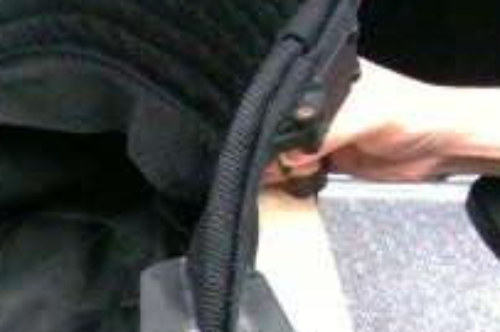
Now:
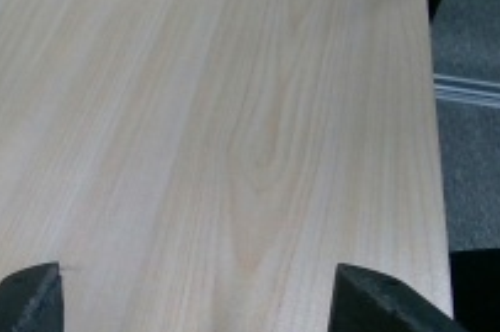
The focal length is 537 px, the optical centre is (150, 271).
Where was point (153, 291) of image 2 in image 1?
out of view
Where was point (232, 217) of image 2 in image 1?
out of view
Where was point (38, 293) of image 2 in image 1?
on the gripper
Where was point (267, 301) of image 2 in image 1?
out of view
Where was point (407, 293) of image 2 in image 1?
on the gripper
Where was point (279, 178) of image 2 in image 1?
out of view
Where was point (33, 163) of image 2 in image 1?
out of view
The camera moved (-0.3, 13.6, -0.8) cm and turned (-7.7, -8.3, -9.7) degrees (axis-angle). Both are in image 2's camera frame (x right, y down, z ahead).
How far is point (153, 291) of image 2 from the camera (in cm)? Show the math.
In image 1: out of view, so can't triangulate
Estimated depth ≈ 18.6 cm
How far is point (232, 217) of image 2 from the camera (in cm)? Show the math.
In image 1: out of view, so can't triangulate
Estimated depth ≈ 20.3 cm
